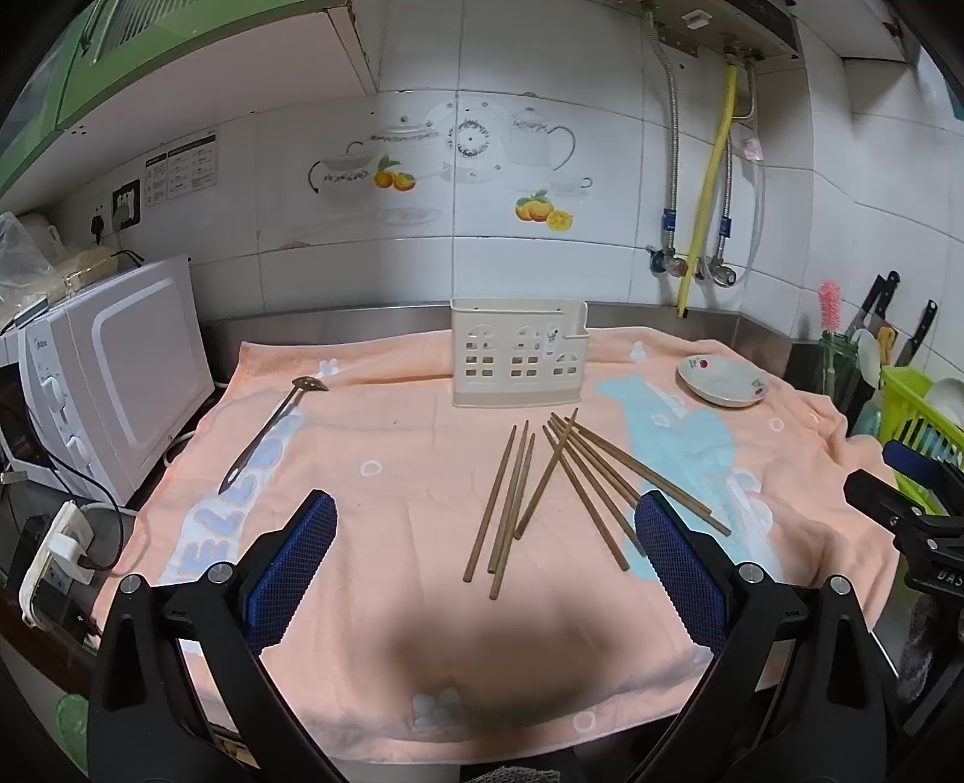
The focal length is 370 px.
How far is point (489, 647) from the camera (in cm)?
22.4
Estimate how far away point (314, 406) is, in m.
0.491
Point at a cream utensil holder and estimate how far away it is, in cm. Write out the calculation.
Position in the image: (517, 353)
Opposite edges: (452, 352), (585, 352)
Apparent size = 585 - 452 = 133 px
True size: about 18.9 cm
Depth = focal length * true size / apparent size = 370 * 18.9 / 133 = 52.6 cm
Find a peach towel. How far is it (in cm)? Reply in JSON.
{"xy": [386, 458], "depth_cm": 41.7}
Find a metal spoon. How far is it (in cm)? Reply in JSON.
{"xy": [242, 460], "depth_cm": 37.7}
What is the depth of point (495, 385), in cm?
51.8
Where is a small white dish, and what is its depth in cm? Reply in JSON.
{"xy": [723, 381], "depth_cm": 61.1}
